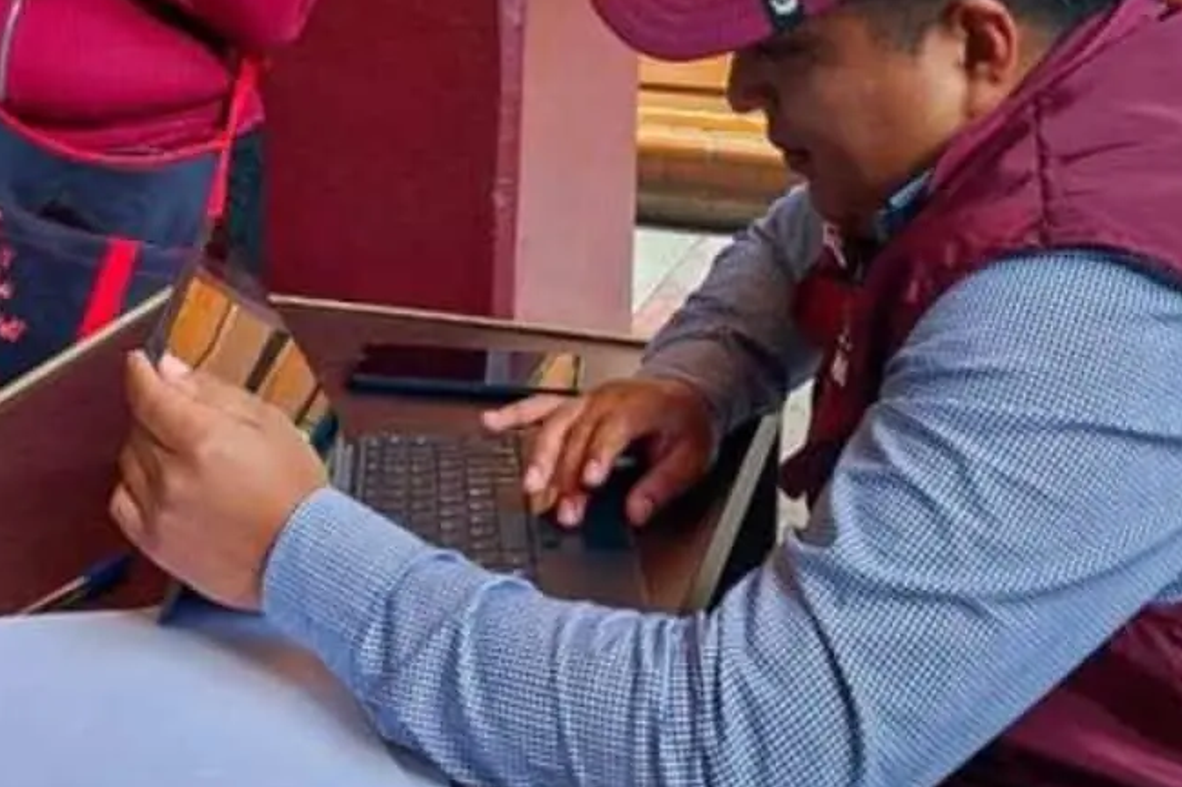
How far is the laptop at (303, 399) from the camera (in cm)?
134.6
